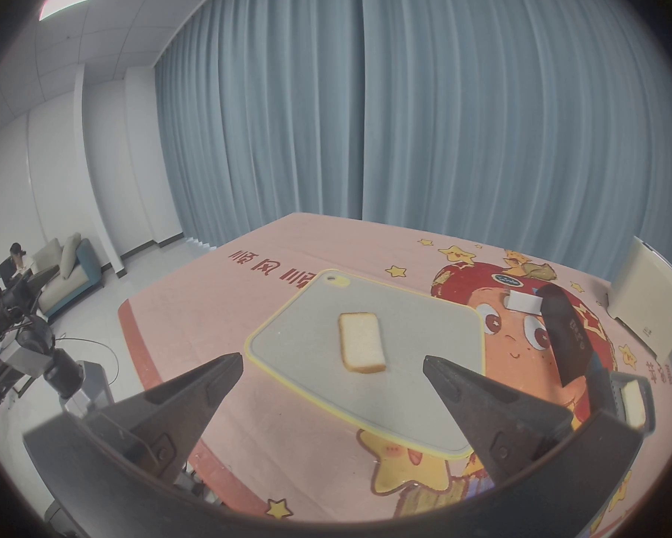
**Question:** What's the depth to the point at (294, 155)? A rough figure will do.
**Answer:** roughly 108 cm

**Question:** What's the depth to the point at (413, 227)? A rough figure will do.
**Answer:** roughly 97 cm

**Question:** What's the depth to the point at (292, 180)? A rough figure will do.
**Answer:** roughly 120 cm

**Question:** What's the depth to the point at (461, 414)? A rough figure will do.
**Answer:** roughly 6 cm

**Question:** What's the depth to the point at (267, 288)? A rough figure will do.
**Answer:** roughly 30 cm

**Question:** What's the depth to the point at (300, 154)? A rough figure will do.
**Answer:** roughly 107 cm

